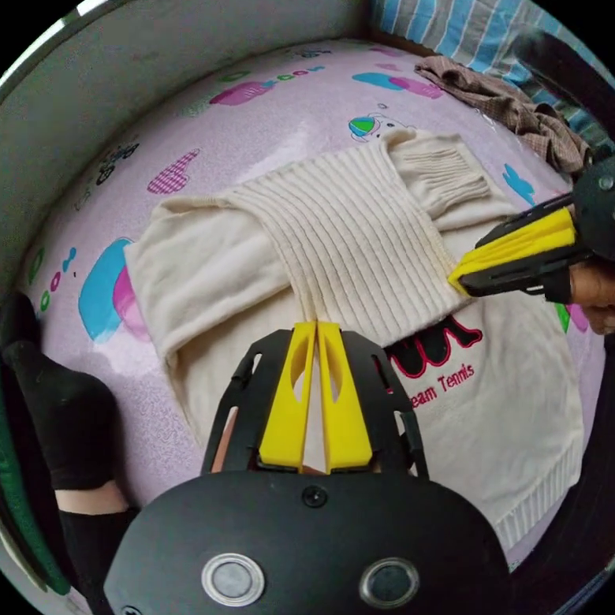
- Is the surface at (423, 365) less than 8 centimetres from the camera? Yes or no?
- No
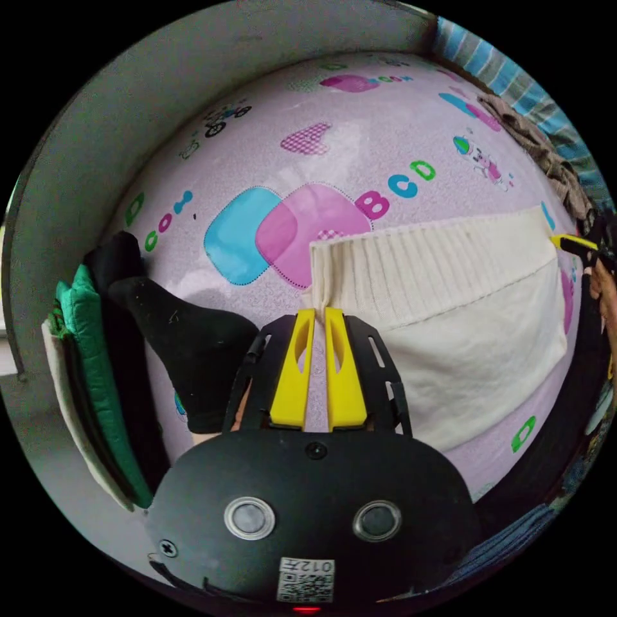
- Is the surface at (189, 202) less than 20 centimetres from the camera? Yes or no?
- No
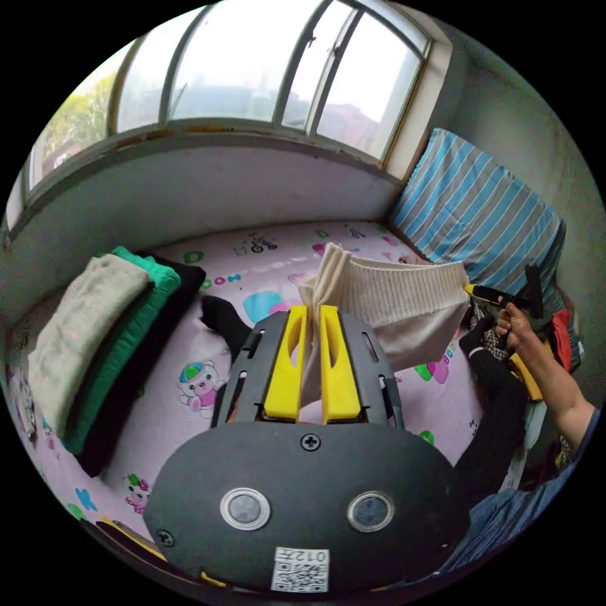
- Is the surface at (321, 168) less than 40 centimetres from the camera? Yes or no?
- No
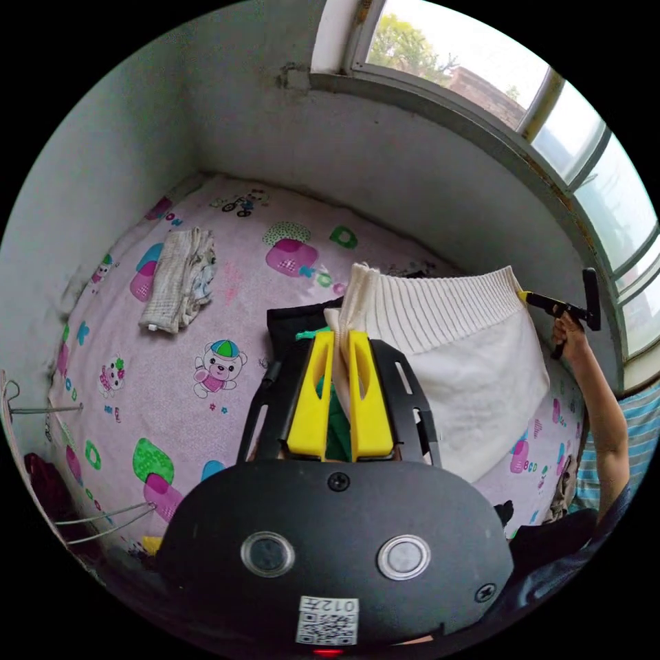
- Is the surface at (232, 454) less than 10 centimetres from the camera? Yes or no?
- No
